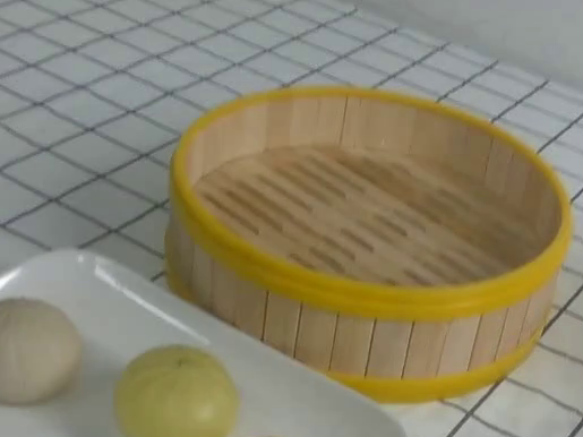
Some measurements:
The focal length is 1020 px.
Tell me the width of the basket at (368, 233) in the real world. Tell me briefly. I'd estimate 207 mm.
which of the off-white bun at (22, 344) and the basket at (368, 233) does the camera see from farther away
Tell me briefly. The basket is the more distant one.
